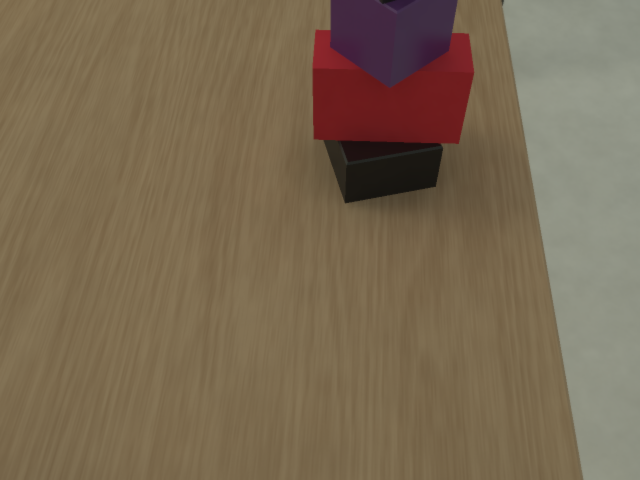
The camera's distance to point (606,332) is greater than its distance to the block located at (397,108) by 84.7 centimeters.
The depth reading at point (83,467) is 31.0 centimeters.
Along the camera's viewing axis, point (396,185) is 40.1 centimeters out.
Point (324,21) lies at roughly 51.3 centimeters from the camera.
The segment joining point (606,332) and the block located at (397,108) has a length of 99.4 centimeters.
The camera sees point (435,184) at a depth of 40.8 centimeters.
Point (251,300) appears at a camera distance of 36.3 centimeters.
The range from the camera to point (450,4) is 32.9 centimeters.
